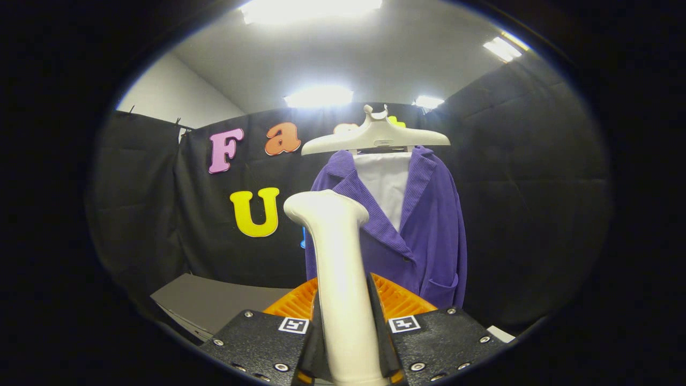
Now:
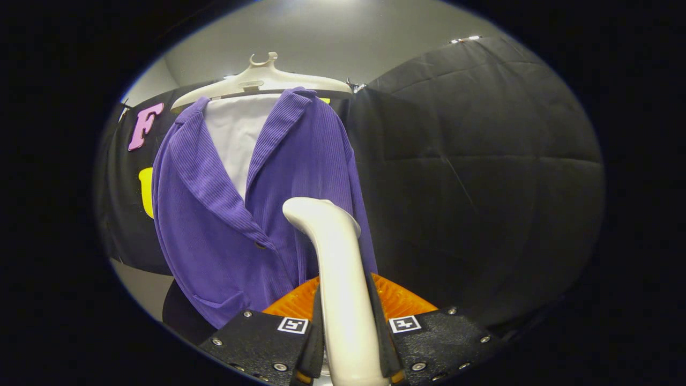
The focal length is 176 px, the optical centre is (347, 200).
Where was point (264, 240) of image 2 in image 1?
[411, 256]
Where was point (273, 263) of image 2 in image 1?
[414, 272]
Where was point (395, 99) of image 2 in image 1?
[466, 125]
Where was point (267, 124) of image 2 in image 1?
[410, 181]
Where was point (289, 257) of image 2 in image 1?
[423, 265]
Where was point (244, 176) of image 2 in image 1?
[397, 218]
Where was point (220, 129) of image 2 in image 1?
[371, 182]
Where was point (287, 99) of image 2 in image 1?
[420, 161]
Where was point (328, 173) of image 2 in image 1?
[447, 213]
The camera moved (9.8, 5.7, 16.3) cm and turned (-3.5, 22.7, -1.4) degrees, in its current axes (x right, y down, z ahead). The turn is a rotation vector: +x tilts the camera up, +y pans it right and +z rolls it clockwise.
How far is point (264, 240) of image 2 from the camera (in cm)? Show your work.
Match in image 1: (411, 256)
Lens distortion: too large to triangulate
Depth by eye ≈ 20.0 cm
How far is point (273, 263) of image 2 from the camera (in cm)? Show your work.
Match in image 1: (414, 272)
Lens distortion: too large to triangulate
Depth by eye ≈ 21.0 cm
